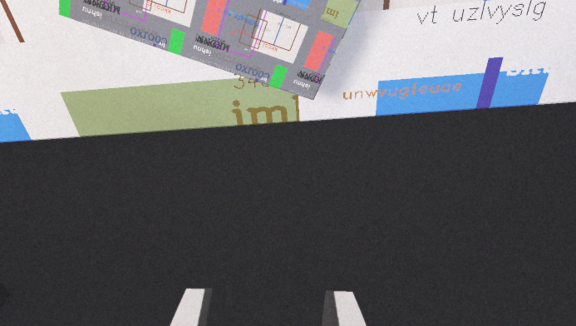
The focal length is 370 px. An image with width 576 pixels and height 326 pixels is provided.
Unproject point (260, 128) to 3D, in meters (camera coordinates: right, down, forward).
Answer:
(-0.072, -0.090, 0.943)

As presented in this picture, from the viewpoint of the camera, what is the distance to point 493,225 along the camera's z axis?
3.849 feet

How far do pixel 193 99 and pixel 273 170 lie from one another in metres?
0.804

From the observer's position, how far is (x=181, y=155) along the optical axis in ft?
3.239

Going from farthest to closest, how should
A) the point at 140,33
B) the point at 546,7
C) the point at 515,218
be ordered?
the point at 515,218 > the point at 546,7 > the point at 140,33

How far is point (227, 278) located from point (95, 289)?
0.500 meters

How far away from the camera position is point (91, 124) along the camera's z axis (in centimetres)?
23.3

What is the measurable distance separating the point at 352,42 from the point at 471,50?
0.222 ft

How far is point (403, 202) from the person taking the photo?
1.108 m

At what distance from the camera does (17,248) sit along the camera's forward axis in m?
1.193

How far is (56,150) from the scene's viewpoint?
966 mm

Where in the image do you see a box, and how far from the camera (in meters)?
(219, 7), 0.171 meters

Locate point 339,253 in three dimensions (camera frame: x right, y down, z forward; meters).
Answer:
(0.168, 0.296, 1.237)

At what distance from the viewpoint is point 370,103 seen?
230 millimetres

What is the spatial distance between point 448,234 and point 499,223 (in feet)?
0.495

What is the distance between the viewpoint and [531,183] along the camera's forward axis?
107.5cm

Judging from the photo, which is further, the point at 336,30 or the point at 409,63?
the point at 409,63
